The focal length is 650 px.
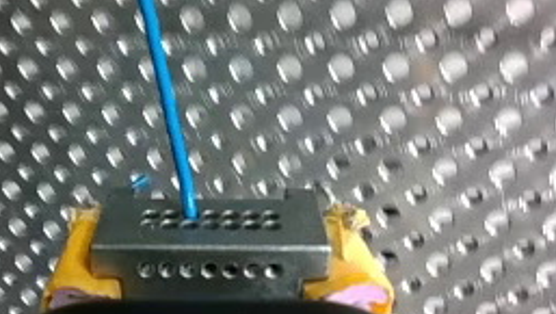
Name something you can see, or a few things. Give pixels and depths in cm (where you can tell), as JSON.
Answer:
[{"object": "thin blue cable", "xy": [165, 66]}, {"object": "perforated metal tabletop", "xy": [507, 89], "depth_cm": 24.7}, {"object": "grey metal connector", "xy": [210, 237], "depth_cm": 11.9}]

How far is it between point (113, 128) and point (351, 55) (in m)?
0.11

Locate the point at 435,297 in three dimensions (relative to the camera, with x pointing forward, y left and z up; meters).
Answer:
(0.277, -0.066, -0.059)

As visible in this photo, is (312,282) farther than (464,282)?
No

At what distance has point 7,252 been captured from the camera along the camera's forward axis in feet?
1.06

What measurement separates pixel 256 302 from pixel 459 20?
7.21 inches

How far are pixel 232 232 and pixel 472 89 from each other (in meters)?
0.16

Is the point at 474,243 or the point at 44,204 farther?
the point at 44,204

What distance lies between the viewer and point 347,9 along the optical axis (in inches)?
9.91

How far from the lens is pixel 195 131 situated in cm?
27.9

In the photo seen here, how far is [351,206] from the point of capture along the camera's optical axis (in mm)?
273

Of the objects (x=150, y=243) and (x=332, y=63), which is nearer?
(x=150, y=243)

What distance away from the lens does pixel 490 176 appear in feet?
0.85

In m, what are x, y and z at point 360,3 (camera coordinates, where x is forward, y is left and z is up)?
(0.250, -0.030, 0.057)

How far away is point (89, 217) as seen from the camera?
0.13m

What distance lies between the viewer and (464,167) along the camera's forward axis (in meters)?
0.26

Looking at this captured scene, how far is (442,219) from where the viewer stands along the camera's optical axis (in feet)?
0.87

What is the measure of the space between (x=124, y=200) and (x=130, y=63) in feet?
0.52
